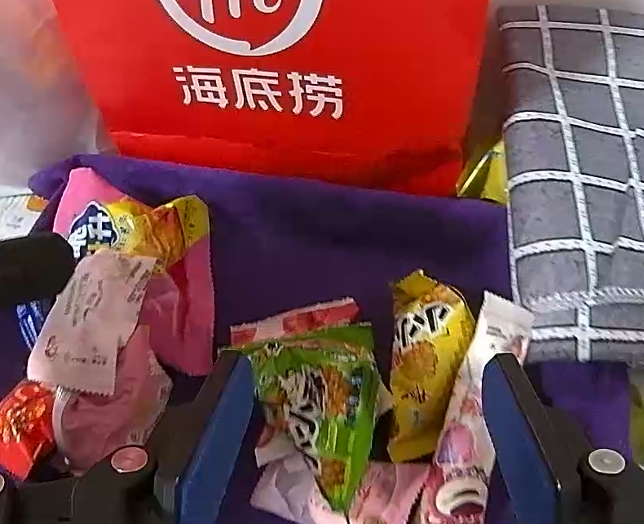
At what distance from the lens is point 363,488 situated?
196mm

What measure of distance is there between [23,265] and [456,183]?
0.229 m

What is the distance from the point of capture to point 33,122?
287 mm

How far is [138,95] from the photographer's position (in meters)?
0.268

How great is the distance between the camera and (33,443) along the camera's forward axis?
0.203 m

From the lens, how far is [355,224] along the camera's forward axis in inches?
10.93

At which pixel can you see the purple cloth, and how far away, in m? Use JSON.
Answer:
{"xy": [326, 242], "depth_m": 0.287}

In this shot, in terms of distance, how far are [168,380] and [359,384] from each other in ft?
0.344

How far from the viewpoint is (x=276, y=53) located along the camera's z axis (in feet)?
0.731

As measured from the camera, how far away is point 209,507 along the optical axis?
7.9 cm

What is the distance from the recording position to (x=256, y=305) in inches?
10.76

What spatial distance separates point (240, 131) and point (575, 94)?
0.647 ft

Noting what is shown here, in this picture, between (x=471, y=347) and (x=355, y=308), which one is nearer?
(x=471, y=347)

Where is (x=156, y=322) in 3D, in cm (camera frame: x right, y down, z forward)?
(-8.4, 3.1, 24.6)

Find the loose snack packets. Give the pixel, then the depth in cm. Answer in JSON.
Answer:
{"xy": [326, 397], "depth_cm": 17.3}

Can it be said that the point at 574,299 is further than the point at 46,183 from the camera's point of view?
No

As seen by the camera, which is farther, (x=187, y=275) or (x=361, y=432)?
(x=187, y=275)

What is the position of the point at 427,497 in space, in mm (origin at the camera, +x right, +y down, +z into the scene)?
(42, 99, 191)

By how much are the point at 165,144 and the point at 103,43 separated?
7.8 cm
